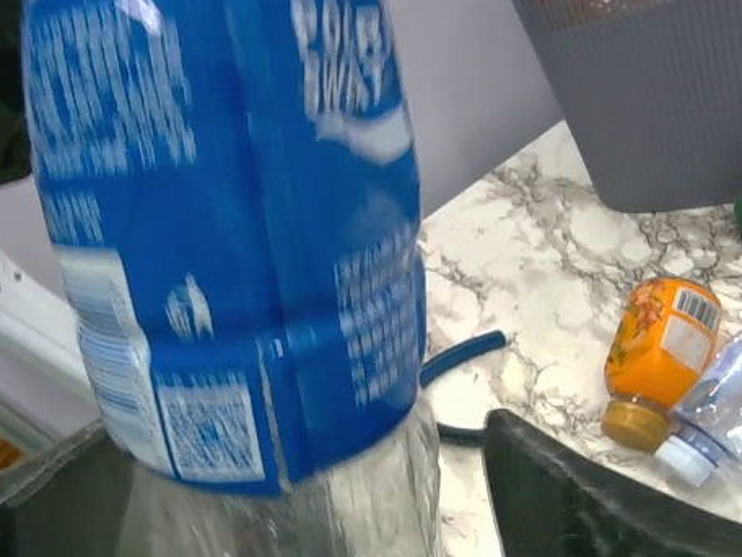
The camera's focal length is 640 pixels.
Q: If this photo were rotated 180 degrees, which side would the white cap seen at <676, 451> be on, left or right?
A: Left
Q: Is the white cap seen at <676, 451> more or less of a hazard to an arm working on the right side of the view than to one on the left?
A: More
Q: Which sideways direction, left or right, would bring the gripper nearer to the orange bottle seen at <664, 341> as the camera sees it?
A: Right
